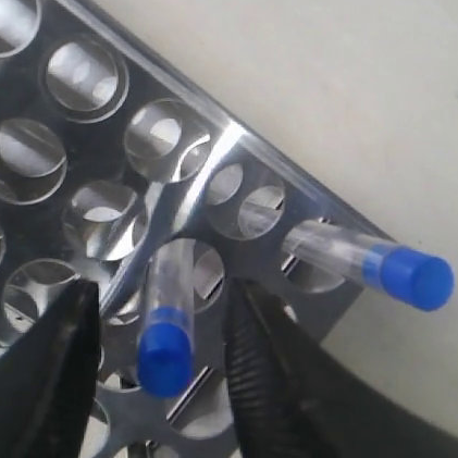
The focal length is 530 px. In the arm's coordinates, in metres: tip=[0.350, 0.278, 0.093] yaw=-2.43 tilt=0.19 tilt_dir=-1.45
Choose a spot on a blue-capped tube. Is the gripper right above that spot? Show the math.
Blue-capped tube: pixel (168, 344)
Spot straight below the gripper: (166, 316)
Error right in the image ~ -0.001 m
Error up in the image ~ 0.000 m
Image right, in the arm's axes = (cos(yaw), sin(yaw)) = (cos(-2.43), sin(-2.43)) = (-0.757, -0.653)
Image up, in the arm's axes = (-sin(yaw), cos(yaw)) = (0.653, -0.757)
Move = error right * image right + error up * image up = -0.001 * (-0.757, -0.653) + 0.000 * (0.653, -0.757) = (0.001, 0.001) m
New position = tip + move = (0.350, 0.278) + (0.001, 0.001) = (0.351, 0.279) m
Length of the move = sqrt(0.001**2 + 0.001**2) = 0.001 m
Lined up (within 0.02 m)? 0.001 < 0.02, so yes
